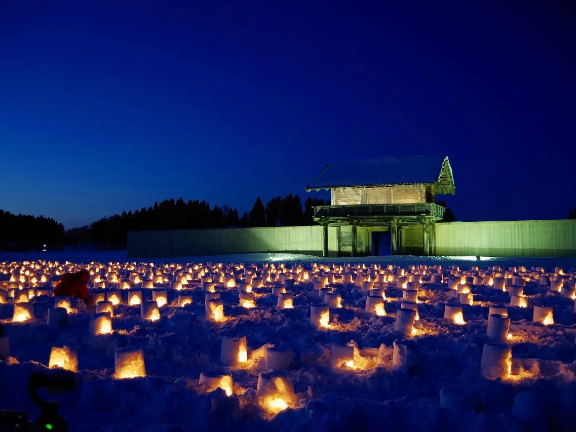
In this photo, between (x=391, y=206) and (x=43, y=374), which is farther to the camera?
(x=391, y=206)

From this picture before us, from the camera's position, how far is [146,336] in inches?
272

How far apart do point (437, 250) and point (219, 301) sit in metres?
23.6

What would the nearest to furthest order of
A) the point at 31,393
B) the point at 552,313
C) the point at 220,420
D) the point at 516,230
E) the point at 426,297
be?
the point at 31,393, the point at 220,420, the point at 552,313, the point at 426,297, the point at 516,230

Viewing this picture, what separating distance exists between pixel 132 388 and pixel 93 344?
83.5 inches

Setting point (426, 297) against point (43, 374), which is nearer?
point (43, 374)

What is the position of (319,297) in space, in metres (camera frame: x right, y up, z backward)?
(0.72, -1.85, -10.38)

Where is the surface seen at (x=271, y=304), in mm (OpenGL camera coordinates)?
(-352, -1861, -9678)

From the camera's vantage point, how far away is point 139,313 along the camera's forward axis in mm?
8653

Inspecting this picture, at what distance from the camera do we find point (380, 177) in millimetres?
31118

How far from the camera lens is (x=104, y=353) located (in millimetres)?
6326

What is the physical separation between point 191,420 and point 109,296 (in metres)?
6.44

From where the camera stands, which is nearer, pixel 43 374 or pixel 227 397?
pixel 43 374

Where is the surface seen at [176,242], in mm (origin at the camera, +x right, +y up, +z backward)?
(-8573, -2073, -35280)

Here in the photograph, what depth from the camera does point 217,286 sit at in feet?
40.9

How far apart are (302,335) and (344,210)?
75.5 feet

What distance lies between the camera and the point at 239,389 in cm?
488

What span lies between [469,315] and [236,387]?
5145 millimetres

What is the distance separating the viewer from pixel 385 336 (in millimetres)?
6849

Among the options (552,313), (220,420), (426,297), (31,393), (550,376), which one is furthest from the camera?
(426,297)

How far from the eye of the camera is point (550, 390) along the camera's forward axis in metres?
4.62

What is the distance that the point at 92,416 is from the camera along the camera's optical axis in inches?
167

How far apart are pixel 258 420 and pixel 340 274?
1197 centimetres
